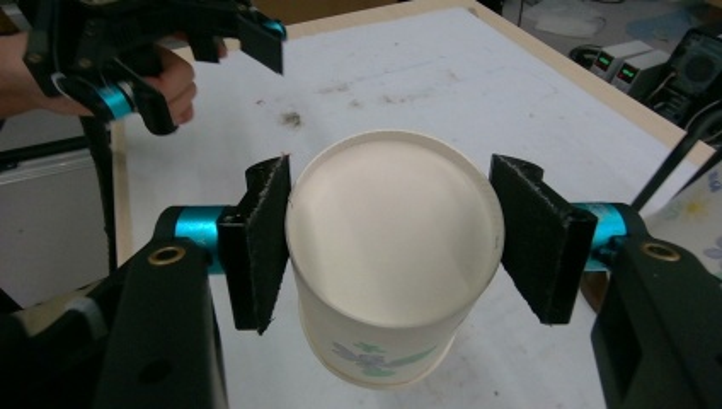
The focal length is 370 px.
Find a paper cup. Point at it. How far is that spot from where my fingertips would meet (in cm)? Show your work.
Where the fingertips would meet: pixel (389, 225), depth ~ 11.2 cm
Paper cup: pixel (394, 224), depth ~ 9.3 cm
Ahead = object depth - fingertip depth = 9.3 - 11.2 = -1.9 cm
Right of the fingertips ~ 0.0 cm
Down from the fingertips ~ -0.1 cm
Straight-line distance = sqrt(ahead**2 + right**2 + down**2) = sqrt((-1.9)**2 + 0.0**2 + (-0.1)**2) = 1.9 cm
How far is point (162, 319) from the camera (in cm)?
5.4
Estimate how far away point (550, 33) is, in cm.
203.9
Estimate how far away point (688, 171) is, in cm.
35.1
